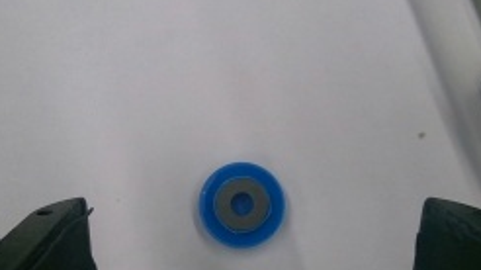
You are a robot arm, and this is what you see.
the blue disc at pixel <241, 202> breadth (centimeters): 3
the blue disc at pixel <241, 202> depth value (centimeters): 15
